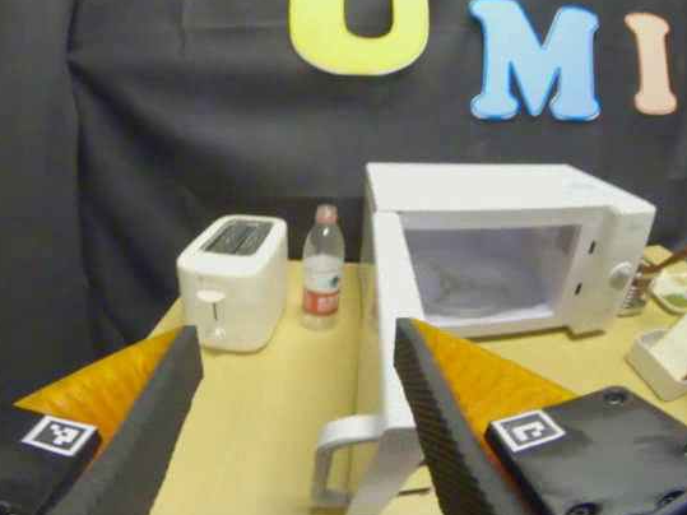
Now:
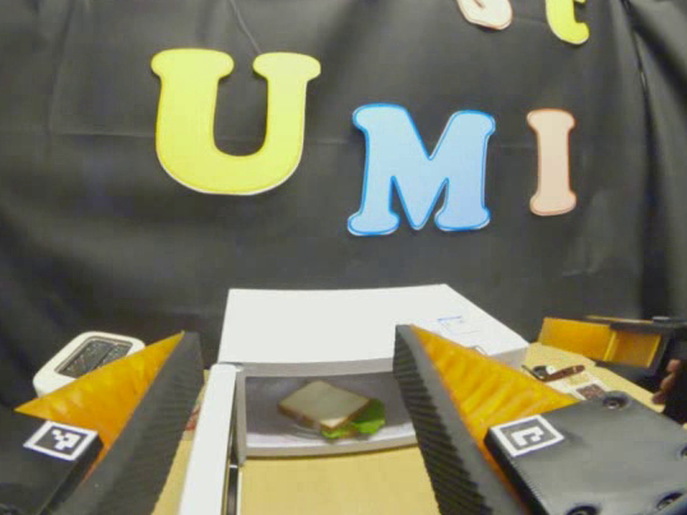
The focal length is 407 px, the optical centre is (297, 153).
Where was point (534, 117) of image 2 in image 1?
[632, 20]
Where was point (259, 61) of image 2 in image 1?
out of view
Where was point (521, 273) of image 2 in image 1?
[631, 167]
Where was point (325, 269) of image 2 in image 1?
[454, 147]
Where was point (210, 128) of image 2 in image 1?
[341, 14]
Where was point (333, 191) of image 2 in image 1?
[456, 76]
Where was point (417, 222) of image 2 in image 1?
[534, 108]
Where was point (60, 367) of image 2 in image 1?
[204, 248]
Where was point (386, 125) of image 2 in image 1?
[501, 15]
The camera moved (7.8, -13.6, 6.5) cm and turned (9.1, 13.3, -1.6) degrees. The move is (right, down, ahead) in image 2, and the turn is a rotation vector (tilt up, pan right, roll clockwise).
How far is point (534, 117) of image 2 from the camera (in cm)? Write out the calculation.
Same point in image 1: (632, 20)
Lens distortion: too large to triangulate
Depth ≈ 93.9 cm
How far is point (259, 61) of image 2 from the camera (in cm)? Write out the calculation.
Same point in image 1: out of view, so can't triangulate
Depth ≈ 82.8 cm
